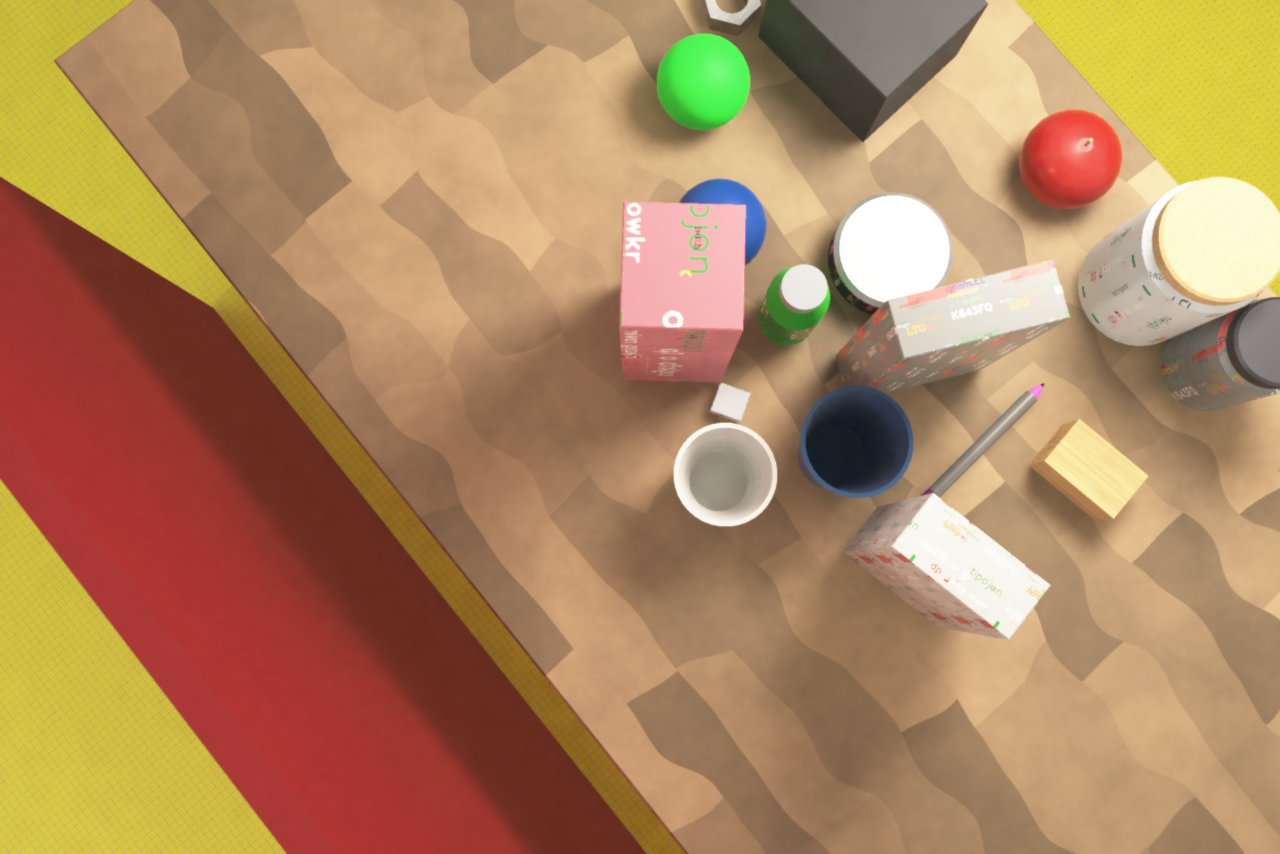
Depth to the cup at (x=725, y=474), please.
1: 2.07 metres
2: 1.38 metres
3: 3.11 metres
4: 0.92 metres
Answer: 4
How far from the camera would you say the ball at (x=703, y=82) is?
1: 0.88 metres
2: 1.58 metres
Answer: 1
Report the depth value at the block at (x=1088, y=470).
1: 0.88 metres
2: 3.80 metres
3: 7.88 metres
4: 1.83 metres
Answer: 1
